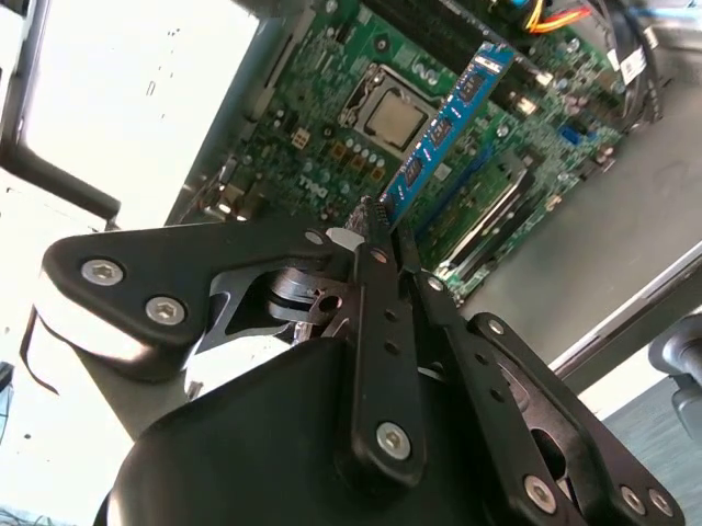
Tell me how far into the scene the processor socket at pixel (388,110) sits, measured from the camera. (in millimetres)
327 millimetres
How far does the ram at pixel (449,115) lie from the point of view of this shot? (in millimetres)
151 millimetres
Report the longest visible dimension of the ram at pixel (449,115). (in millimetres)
63 millimetres
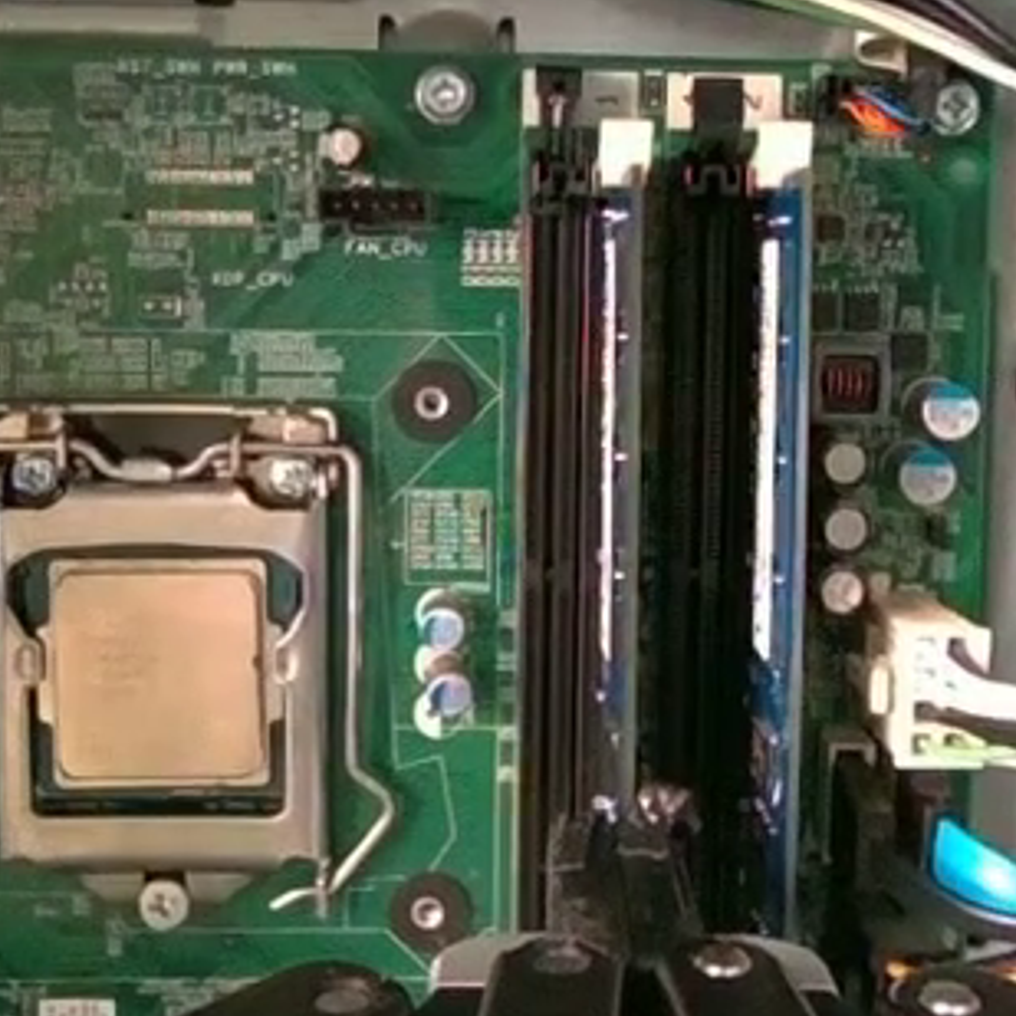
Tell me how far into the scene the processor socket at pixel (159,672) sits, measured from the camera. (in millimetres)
182 millimetres
